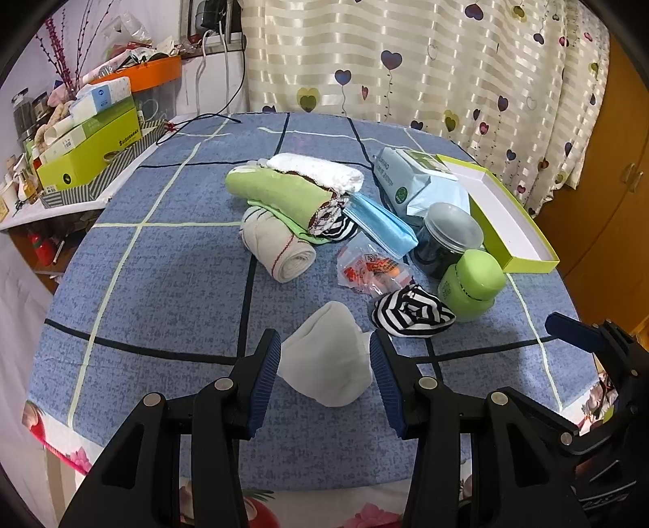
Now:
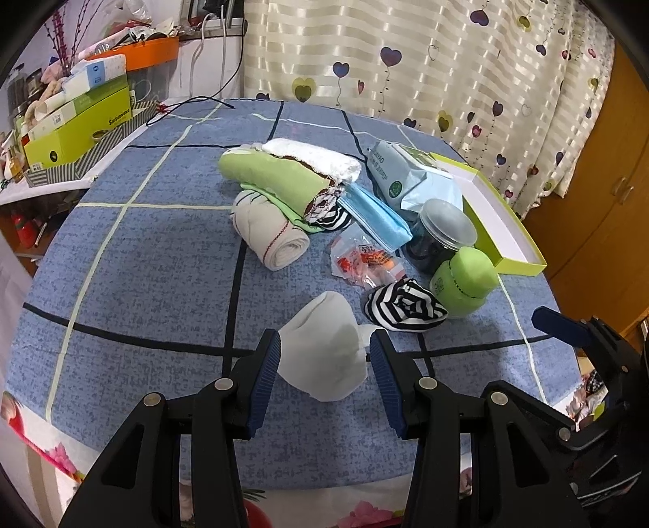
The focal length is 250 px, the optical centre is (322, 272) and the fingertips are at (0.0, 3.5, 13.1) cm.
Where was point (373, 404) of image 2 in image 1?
[379, 409]
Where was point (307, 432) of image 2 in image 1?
[315, 436]
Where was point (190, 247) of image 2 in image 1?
[202, 263]
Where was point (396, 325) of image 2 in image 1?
[402, 331]
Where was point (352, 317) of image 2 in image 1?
[355, 325]
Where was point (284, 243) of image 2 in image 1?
[291, 256]
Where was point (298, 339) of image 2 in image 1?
[304, 347]
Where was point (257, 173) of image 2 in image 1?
[262, 190]
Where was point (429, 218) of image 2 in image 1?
[433, 223]
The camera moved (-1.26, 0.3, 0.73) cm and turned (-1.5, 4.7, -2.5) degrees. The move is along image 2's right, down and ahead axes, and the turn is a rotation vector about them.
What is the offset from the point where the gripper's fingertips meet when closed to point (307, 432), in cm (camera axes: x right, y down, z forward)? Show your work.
Same point in image 1: (315, 436)
Lens distortion: large, but it has little effect on this depth
Corrected for the turn = (315, 436) rotated by (1.5, -4.7, 2.5) degrees = (288, 427)
Parallax in x = 288 - 307 = -19 px
Pixels from centre = 288 - 322 = -34 px
Depth = (focal length * move right - pixels from centre * move ahead) / parallax = (250 * (-1.26) - (-34) * 0.73) / (-19) = (-315 - (-24.82)) / (-19) = -290.18 / (-19) = 15.3 cm
Right of the camera: about -1.1 cm
Down from the camera: about 11.5 cm
From the fingertips = (right, down, depth) - fingertips = (-1.1, 11.5, 15.3) - (0.0, 3.5, 13.1) = (-1.1, 8.0, 2.2) cm
If I closed now, would that point be between the fingertips? no
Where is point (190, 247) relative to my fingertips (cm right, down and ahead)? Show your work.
Same point in image 1: (202, 263)
Lens distortion: too large to triangulate
Depth by eye: about 21.6 cm
Right of the camera: about -12.8 cm
Down from the camera: about -2.4 cm
From the fingertips = (right, down, depth) - fingertips = (-12.8, -2.4, 21.6) - (0.0, 3.5, 13.1) = (-12.8, -5.9, 8.5) cm
If I closed now, would that point be between the fingertips? no
